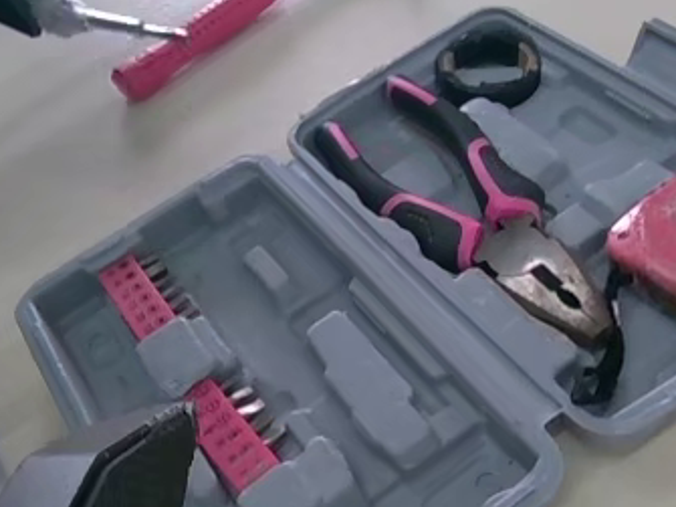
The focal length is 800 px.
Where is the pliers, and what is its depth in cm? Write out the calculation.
Position in the image: (509, 245)
Endpoints: (437, 263), (522, 176)
Apparent span = sqrt((522 - 437)^2 + (263 - 176)^2) = 122 px
Physical span ≈ 4.6 cm
Depth = focal length * physical span / apparent span = 800 * 4.6 / 122 = 30.2 cm
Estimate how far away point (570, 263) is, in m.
0.27
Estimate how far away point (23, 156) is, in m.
0.41
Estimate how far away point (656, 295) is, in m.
0.26
